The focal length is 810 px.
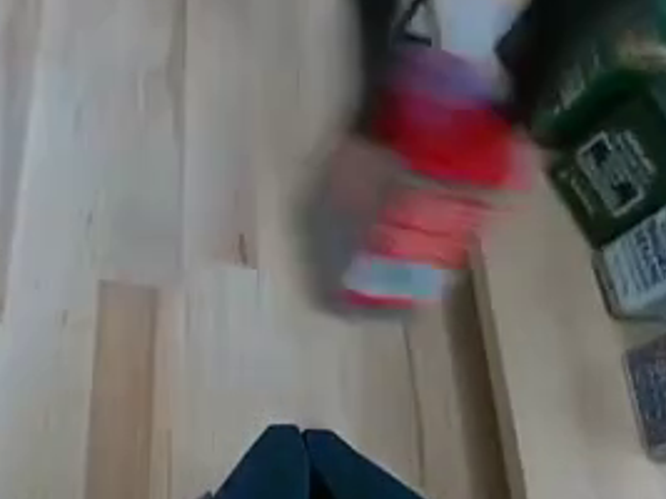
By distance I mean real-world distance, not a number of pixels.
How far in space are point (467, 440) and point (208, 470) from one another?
0.502ft

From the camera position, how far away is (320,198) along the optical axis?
491 mm

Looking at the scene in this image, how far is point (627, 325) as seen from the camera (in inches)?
19.15

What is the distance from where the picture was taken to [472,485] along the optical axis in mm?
437

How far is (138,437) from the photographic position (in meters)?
0.36

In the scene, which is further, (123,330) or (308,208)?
(308,208)

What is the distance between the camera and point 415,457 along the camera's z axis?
0.43 meters

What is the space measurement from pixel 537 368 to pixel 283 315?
137mm

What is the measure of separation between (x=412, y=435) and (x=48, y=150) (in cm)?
24.6

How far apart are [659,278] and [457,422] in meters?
0.13

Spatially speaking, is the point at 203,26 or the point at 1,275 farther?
the point at 203,26

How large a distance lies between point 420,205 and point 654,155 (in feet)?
0.69

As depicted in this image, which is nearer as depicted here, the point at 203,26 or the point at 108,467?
the point at 108,467

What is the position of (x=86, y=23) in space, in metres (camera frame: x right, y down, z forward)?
(-0.147, -0.134, 0.477)

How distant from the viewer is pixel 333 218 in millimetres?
487

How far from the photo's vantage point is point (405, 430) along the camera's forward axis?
0.43 m

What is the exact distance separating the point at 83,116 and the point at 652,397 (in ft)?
1.13

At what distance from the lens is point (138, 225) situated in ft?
1.39

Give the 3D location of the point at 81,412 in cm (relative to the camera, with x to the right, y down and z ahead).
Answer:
(-11.6, 7.5, 35.7)

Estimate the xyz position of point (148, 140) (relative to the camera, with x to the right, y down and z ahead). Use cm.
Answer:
(-10.5, -6.1, 45.5)

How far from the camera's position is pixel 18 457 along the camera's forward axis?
334 mm
